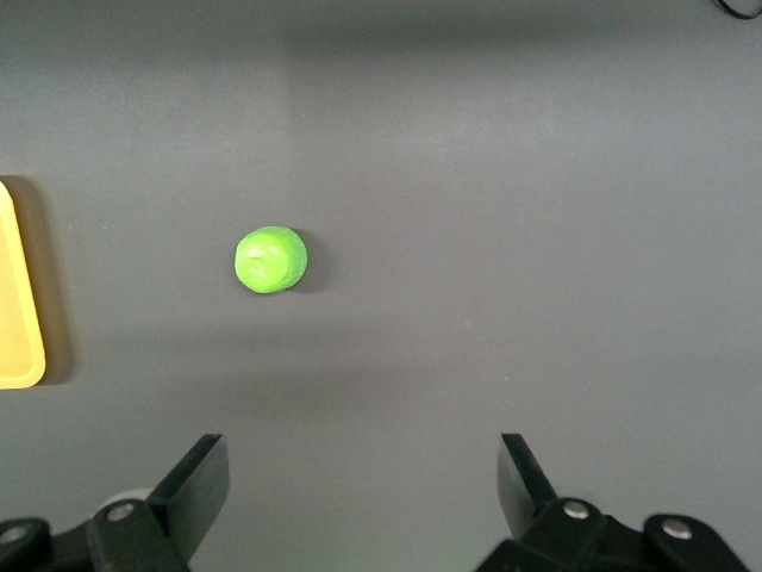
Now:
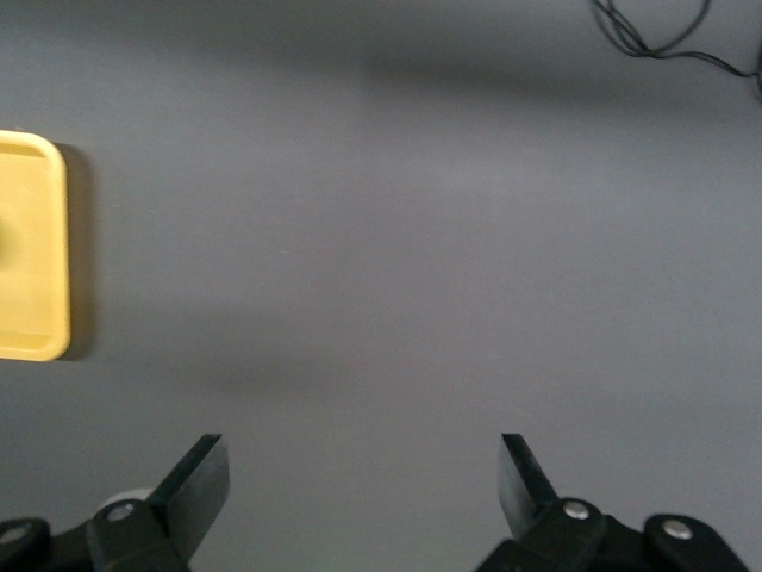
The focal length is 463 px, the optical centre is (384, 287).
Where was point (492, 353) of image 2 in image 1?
[466, 322]
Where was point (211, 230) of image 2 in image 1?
[163, 238]
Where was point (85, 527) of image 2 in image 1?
on the gripper
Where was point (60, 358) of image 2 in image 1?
[41, 382]
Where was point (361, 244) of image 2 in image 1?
[312, 229]
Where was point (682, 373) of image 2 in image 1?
[678, 316]
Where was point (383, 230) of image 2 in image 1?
[332, 211]
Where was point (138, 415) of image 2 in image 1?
[126, 429]
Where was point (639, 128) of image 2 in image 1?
[586, 58]
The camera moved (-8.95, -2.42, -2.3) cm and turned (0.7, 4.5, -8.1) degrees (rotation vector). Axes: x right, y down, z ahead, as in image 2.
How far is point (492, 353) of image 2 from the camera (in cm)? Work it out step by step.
Same point in image 1: (466, 322)
Lens distortion: small
Without the rotation = (466, 322) rotated by (-0.7, -4.5, 8.1) degrees = (423, 336)
Shift in x = 423 − 492 = -69 px
Pixels from centre = 423 − 384 = 39 px
Depth = (focal length × move right − pixels from centre × move ahead) / shift = (463 × (-8.95) − 39 × (-2.3)) / (-69) = (-4143.85 − (-89.7)) / (-69) = -4054.15 / (-69) = 58.8 cm
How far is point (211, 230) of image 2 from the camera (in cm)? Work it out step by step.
Same point in image 1: (163, 238)
Lens distortion: small
Without the rotation = (163, 238) rotated by (-0.7, -4.5, 8.1) degrees = (126, 207)
Shift in x = 126 − 211 = -85 px
Pixels from centre = 126 − 384 = -258 px
Depth = (focal length × move right − pixels from centre × move ahead) / shift = (463 × (-8.95) − (-258) × (-2.3)) / (-85) = (-4143.85 − 593.4) / (-85) = -4737.25 / (-85) = 55.7 cm
